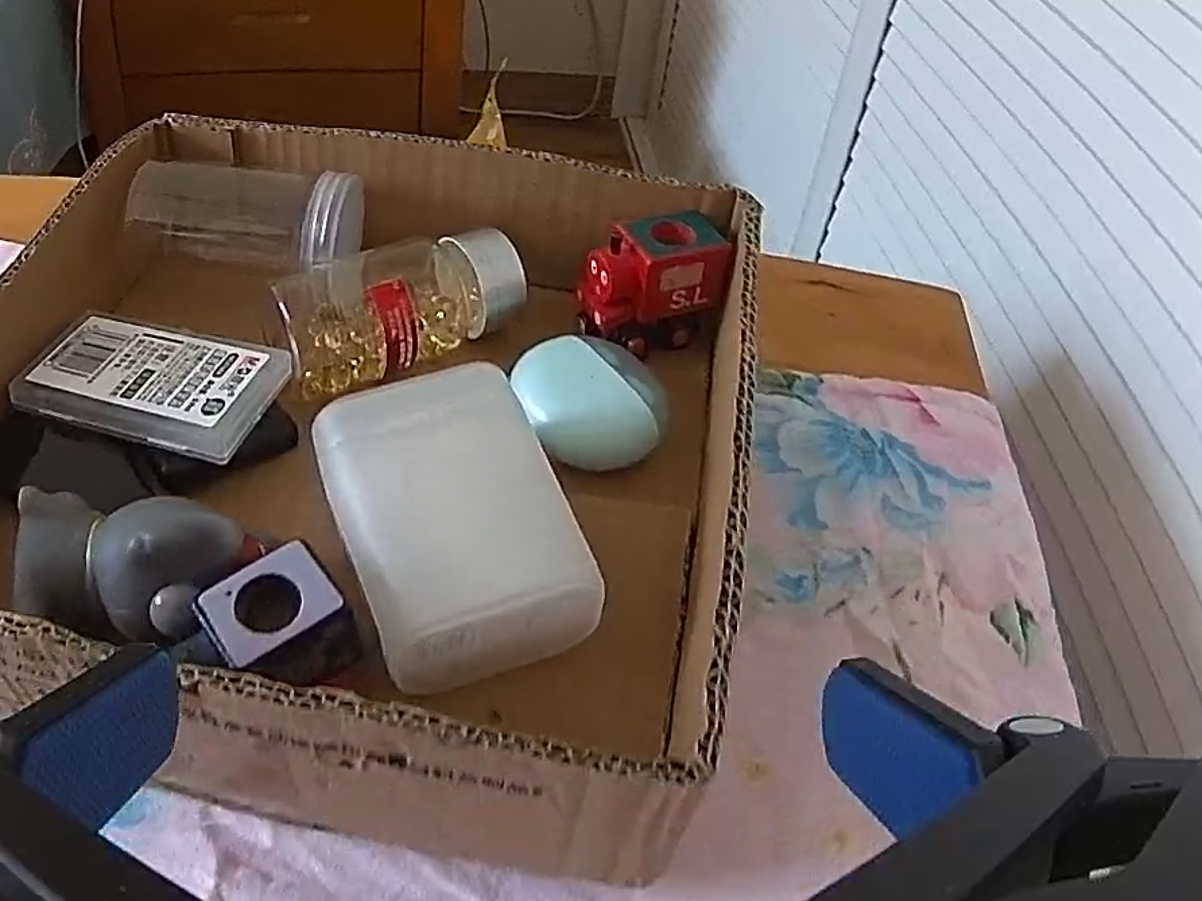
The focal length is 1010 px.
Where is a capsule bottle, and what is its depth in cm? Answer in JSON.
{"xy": [398, 310], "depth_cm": 34.6}
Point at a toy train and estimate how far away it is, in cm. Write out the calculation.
Pixel: (656, 283)
Opposite edges: (648, 217), (663, 344)
Apparent span = √((663 − 648)² + (344 − 217)²) = 128 px
True span ≈ 4.9 cm
Depth = focal length × true span / apparent span = 1010 × 4.9 / 128 = 38.7 cm
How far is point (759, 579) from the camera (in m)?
0.338
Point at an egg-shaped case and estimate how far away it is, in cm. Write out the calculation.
Pixel: (589, 402)
Opposite edges: (560, 336), (629, 467)
Apparent span = √((629 − 560)² + (467 − 336)²) = 148 px
True span ≈ 5.3 cm
Depth = focal length × true span / apparent span = 1010 × 5.3 / 148 = 36.2 cm
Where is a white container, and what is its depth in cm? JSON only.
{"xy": [454, 523], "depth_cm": 27.5}
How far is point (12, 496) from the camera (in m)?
0.315
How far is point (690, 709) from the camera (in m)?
0.233
